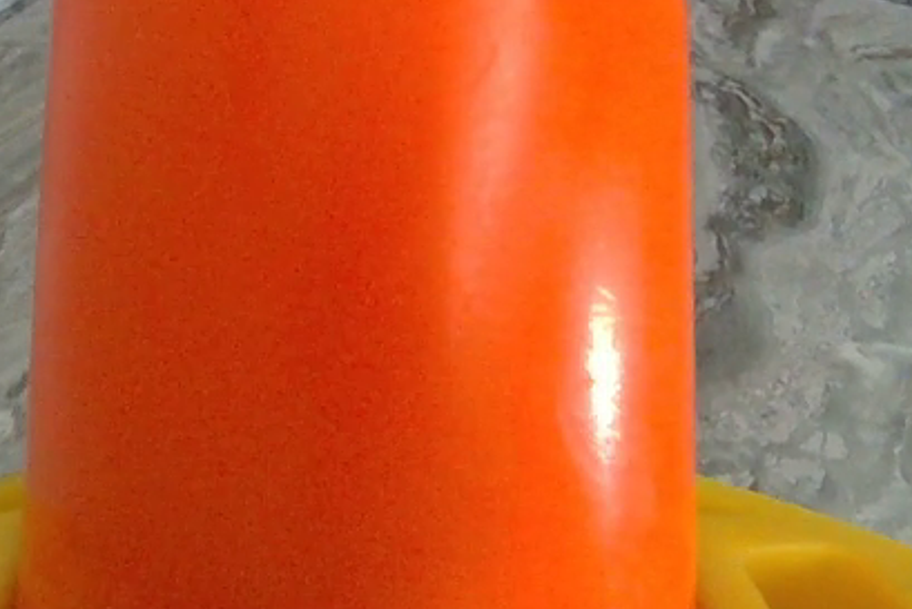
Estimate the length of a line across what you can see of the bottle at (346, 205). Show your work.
Physical span ≈ 4.7 cm
Edge pixels: (43, 205), (690, 205)
Span in the image = 690 - 43 = 647 px
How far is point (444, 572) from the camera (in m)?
0.051
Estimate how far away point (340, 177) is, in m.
0.052
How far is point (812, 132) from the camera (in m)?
0.437
